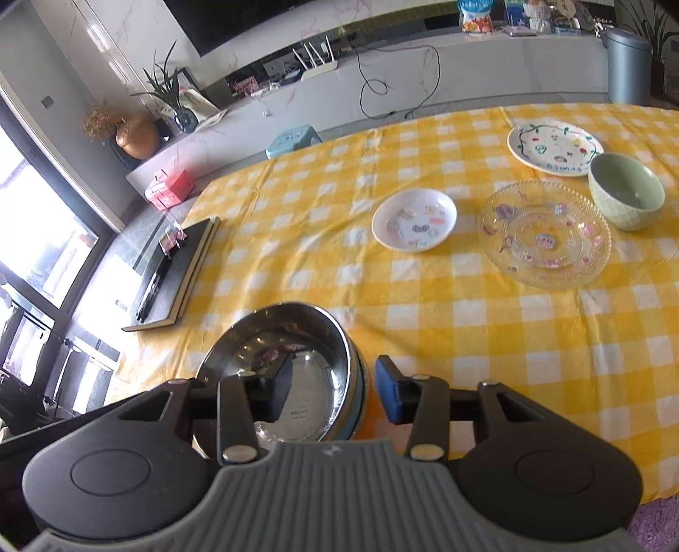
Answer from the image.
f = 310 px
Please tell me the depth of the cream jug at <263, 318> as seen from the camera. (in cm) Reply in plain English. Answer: I don't see a cream jug.
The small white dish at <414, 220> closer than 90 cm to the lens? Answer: Yes.
